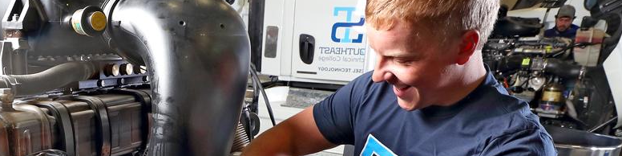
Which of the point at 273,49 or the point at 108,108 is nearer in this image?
the point at 108,108

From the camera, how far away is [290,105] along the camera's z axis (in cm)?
348

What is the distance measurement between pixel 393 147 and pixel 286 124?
382 millimetres

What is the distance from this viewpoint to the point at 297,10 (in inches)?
137

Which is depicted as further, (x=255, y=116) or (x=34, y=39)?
(x=255, y=116)

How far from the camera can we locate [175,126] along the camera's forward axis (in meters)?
1.20

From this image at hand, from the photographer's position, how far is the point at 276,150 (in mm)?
1474

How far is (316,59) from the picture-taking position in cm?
351

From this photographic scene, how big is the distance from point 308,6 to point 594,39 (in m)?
2.24

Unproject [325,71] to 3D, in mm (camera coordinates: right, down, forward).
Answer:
(65, -51, 3513)

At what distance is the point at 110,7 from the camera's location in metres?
1.27

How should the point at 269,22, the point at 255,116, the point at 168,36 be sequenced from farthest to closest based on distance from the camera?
1. the point at 269,22
2. the point at 255,116
3. the point at 168,36

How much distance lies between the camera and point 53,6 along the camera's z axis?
1330mm

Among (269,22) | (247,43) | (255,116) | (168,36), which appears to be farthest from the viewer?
(269,22)

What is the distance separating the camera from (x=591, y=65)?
14.0ft

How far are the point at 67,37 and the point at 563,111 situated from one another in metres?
4.21

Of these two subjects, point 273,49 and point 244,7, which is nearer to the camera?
point 273,49

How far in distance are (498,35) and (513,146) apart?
422cm

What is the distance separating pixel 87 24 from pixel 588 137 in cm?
329

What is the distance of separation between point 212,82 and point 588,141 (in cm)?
294

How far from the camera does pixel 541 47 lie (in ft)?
15.4

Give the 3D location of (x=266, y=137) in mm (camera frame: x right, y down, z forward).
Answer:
(-144, 179, 1456)

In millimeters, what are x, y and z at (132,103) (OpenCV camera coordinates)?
(-605, 88, 1536)
